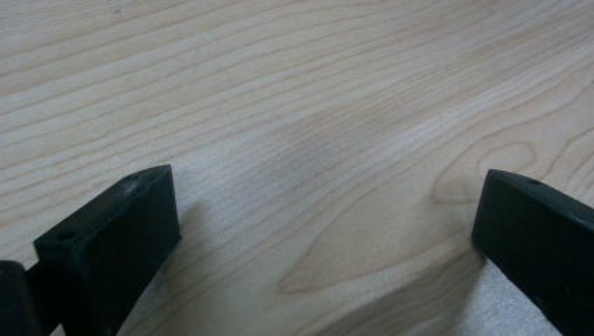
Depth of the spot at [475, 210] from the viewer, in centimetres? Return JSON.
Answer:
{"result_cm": 10.2}
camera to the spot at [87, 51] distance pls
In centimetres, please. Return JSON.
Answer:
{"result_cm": 13.2}
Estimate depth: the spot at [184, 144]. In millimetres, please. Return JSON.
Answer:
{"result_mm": 113}
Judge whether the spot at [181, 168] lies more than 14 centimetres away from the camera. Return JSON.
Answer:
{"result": false}
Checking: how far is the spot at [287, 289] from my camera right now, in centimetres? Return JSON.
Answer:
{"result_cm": 9.3}
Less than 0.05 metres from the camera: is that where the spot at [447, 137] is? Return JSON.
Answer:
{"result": false}
